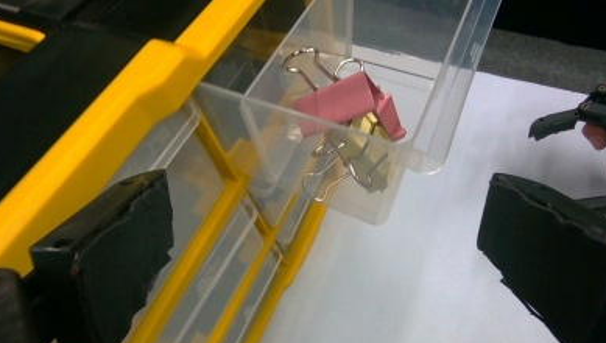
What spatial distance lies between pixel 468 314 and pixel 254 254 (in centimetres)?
23.5

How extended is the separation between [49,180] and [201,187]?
86 mm

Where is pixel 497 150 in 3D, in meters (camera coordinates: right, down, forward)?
(0.250, -0.027, 0.439)

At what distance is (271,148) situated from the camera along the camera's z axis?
0.159 meters

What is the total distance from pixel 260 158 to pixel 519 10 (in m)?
1.371

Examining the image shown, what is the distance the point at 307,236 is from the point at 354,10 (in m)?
0.246

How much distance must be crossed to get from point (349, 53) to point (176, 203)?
0.508ft

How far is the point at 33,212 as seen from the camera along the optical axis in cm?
9.5

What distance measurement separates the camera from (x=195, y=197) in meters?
0.180

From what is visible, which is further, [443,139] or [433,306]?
[433,306]

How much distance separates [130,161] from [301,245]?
28.0 centimetres

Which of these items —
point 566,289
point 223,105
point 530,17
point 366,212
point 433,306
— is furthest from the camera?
point 530,17

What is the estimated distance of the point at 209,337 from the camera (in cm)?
25.0

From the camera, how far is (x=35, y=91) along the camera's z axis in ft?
0.394

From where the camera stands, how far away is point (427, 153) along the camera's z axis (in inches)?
4.52

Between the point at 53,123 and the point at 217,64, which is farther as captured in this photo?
the point at 217,64

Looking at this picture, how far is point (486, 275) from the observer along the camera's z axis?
0.366 metres

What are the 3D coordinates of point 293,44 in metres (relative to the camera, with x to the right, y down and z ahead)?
(-0.005, -0.060, 0.161)

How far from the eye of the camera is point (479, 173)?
0.427m

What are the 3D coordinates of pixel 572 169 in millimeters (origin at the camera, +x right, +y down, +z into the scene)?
(327, -3, 416)

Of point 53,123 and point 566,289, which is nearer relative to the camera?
point 566,289

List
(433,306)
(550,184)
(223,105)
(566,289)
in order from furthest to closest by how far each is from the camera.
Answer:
(550,184)
(433,306)
(223,105)
(566,289)

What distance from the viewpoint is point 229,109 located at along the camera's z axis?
0.143 meters
